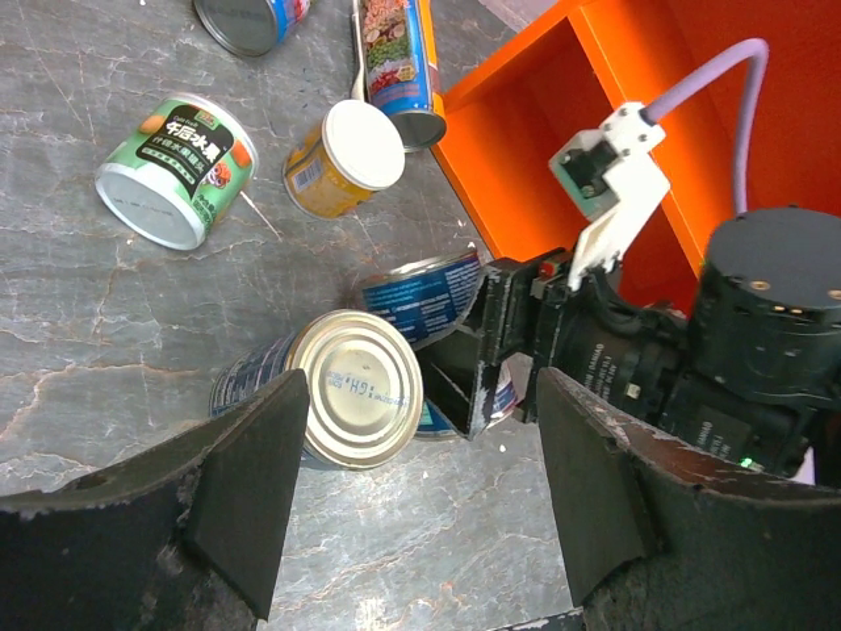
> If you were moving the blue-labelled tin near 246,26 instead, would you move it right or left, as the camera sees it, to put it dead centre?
right
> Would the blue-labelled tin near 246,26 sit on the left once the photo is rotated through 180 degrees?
no
